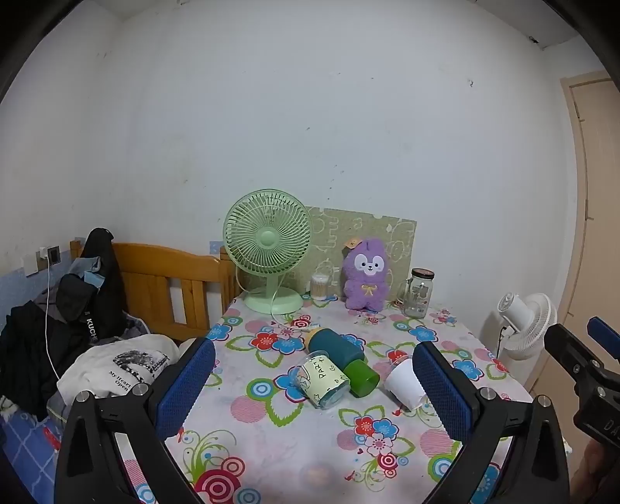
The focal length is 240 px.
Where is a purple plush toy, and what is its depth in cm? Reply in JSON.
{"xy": [366, 275], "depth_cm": 68.5}
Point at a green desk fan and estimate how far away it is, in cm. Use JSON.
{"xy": [269, 248], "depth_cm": 54.6}
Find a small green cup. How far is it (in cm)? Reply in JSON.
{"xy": [361, 378], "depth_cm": 34.8}
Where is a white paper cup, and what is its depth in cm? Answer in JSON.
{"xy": [405, 382], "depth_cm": 32.2}
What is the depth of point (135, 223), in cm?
73.4
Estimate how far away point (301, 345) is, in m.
0.501
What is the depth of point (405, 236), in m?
0.749
